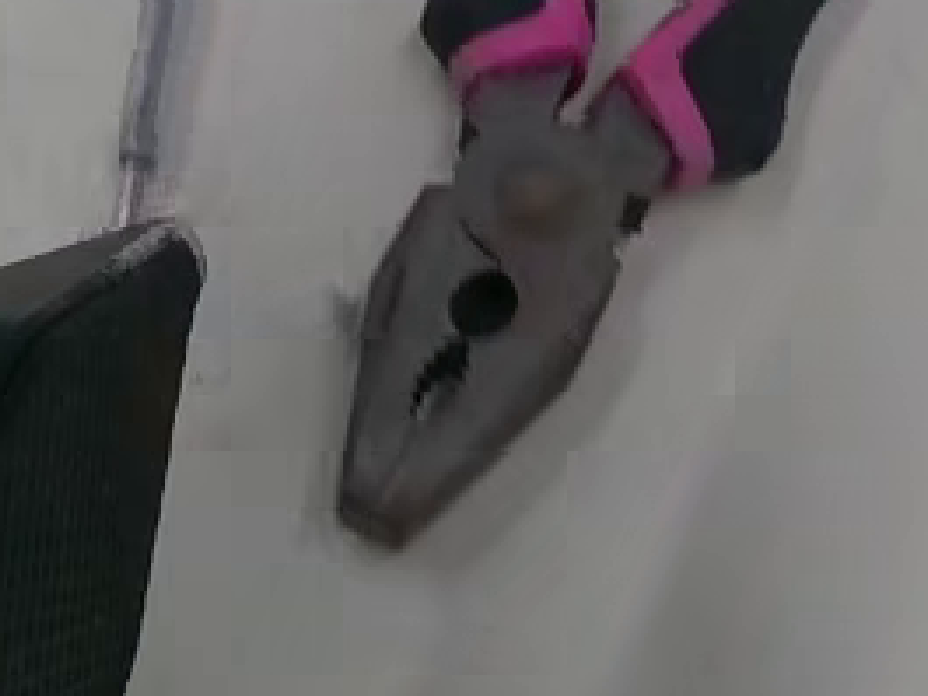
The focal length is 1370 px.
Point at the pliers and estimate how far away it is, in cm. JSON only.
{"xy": [492, 285], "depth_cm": 15.9}
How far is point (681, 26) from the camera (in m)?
0.175
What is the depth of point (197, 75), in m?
0.181
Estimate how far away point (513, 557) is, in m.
0.154
